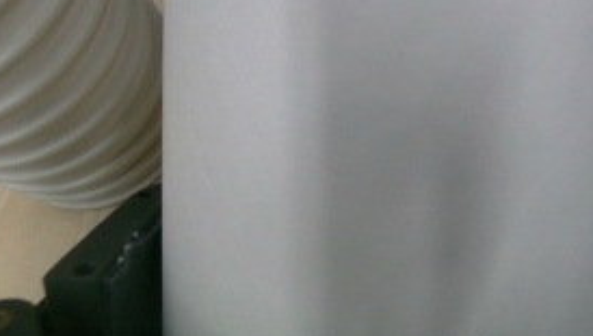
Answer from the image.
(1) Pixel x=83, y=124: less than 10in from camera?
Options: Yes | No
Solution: Yes
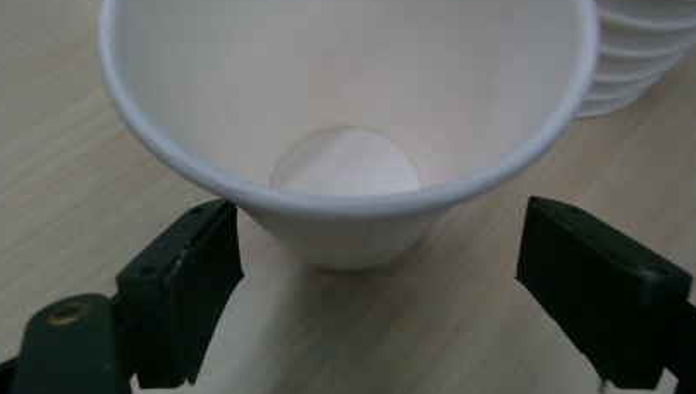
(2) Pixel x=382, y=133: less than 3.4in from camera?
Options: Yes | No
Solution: No
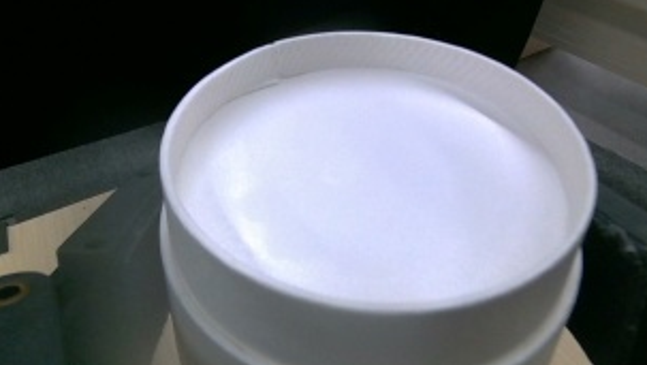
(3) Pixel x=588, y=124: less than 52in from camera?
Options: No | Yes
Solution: No
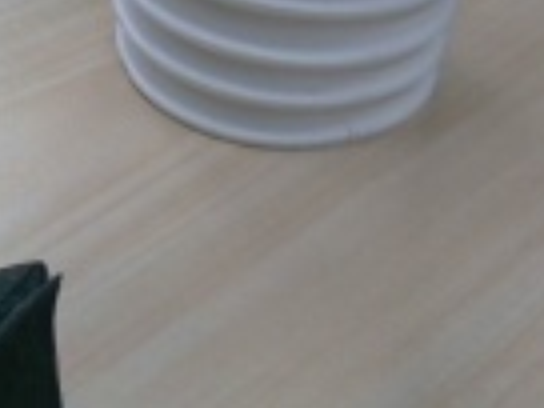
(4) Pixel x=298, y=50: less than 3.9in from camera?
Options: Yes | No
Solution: No
